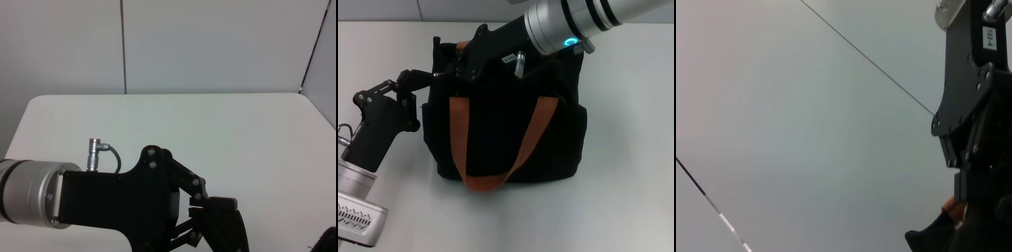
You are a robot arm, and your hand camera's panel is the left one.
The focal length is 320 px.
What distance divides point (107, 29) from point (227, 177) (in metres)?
0.356

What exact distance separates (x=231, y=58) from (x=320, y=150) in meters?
0.252

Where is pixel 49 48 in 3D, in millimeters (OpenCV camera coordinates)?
(-238, -153, 623)

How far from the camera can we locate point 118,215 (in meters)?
0.221

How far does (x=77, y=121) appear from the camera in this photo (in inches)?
23.65

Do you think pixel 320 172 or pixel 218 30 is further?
pixel 218 30

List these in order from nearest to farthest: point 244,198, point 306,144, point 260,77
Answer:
point 244,198 < point 306,144 < point 260,77

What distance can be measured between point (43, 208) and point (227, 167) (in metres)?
0.353

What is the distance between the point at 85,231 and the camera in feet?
1.346

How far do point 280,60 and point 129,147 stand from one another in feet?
1.234

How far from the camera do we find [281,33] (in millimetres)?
645

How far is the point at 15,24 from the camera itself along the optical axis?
0.592 m

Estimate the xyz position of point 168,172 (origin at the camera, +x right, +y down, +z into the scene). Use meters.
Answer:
(-0.002, 0.033, 0.228)

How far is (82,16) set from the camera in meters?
0.593

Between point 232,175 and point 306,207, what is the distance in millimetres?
116

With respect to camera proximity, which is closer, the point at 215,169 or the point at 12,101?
the point at 215,169

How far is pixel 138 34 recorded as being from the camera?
62.1 cm

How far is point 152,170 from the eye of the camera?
0.730ft

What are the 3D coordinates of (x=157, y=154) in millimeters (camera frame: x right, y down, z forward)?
(-10, 20, 226)

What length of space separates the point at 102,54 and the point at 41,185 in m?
0.455

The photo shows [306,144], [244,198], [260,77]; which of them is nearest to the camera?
[244,198]

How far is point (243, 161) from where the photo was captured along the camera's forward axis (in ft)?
1.770

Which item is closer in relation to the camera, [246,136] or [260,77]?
[246,136]
